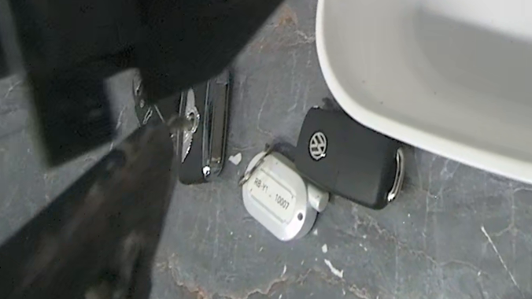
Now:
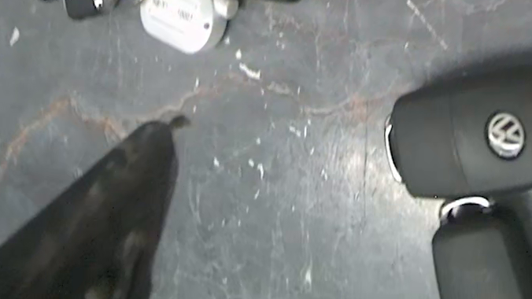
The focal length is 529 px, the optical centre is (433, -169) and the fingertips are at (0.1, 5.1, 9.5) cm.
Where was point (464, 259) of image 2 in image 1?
out of view
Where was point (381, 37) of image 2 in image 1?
[456, 259]
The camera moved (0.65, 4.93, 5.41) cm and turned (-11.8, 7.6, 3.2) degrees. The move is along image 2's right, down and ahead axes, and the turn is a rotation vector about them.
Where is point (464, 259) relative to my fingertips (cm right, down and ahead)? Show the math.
Same point in image 1: out of view, so can't triangulate
Estimated depth ≈ 17.3 cm
Right of the camera ≈ 1.0 cm
Down from the camera ≈ 13.1 cm
Offset = (right, down, depth) - fingertips = (1.0, 13.1, 17.3) - (0.1, 5.1, 9.5) = (0.9, 8.0, 7.8) cm
Between the fingers? no
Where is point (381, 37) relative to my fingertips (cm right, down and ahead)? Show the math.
Same point in image 1: (456, 259)
Lens distortion: small, but non-square pixels can throw off triangulation
Estimated depth ≈ 21.8 cm
Right of the camera ≈ -2.1 cm
Down from the camera ≈ 7.9 cm
Offset = (right, down, depth) - fingertips = (-2.1, 7.9, 21.8) - (0.1, 5.1, 9.5) = (-2.2, 2.8, 12.3) cm
Between the fingers? no
